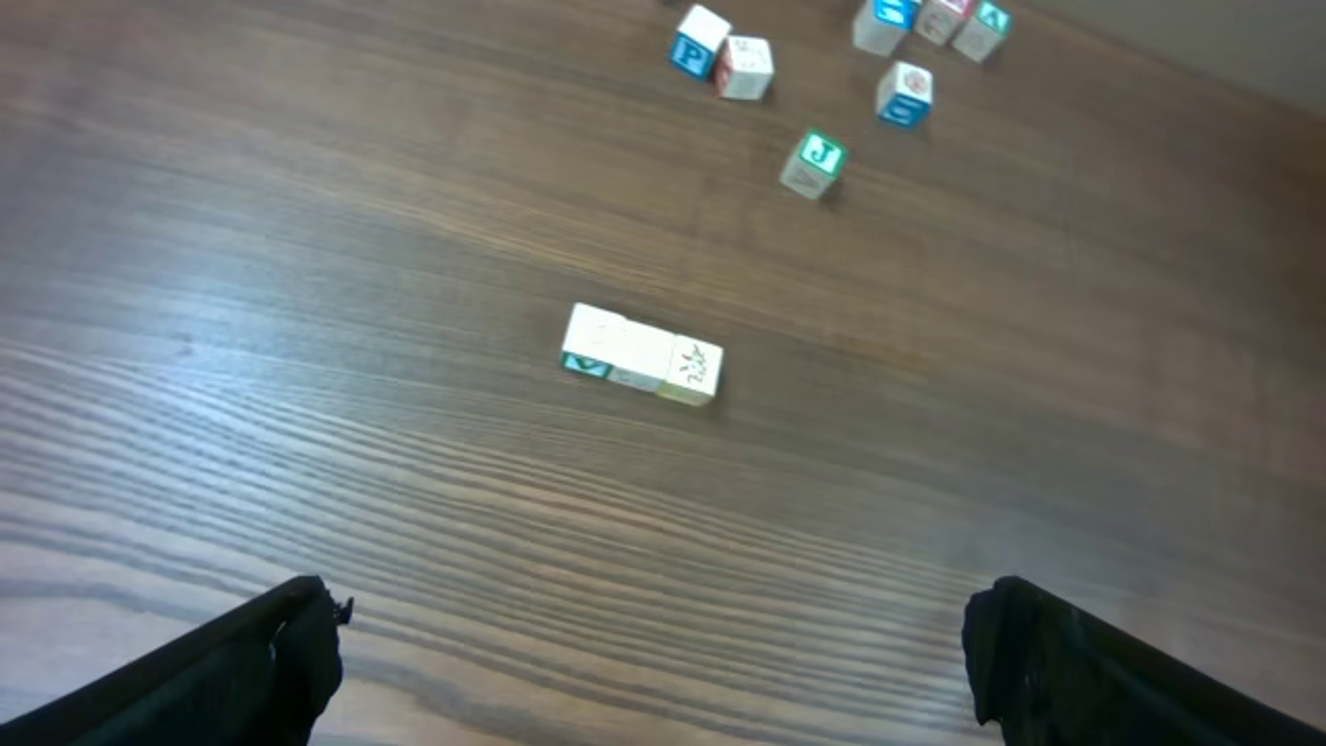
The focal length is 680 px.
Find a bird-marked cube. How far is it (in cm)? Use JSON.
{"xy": [904, 96], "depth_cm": 50.0}
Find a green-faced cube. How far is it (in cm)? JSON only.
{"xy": [983, 34], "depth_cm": 55.0}
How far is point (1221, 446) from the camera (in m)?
0.510
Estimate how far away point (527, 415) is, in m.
0.387
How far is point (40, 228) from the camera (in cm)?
35.3
